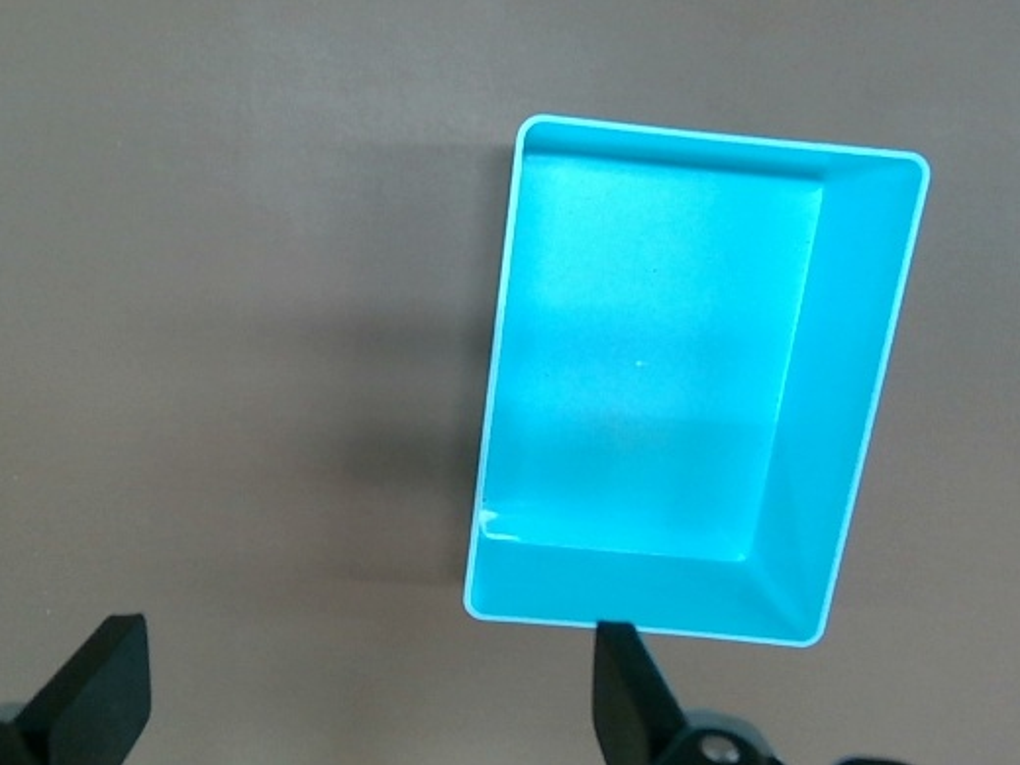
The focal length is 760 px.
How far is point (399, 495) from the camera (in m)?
0.587
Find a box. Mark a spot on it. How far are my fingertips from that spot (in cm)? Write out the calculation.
Where the fingertips would meet: pixel (378, 640), depth: about 16.4 cm
Box: pixel (679, 361), depth: about 56.2 cm
Ahead = object depth - fingertip depth = 56.2 - 16.4 = 39.8 cm
Right of the fingertips: about 19.7 cm
Down from the fingertips: about -6.1 cm
Distance = sqrt(ahead^2 + right^2 + down^2) = sqrt(39.8^2 + 19.7^2 + (-6.1)^2) = 44.8 cm
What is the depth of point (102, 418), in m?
0.578
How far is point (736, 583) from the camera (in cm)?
56.3
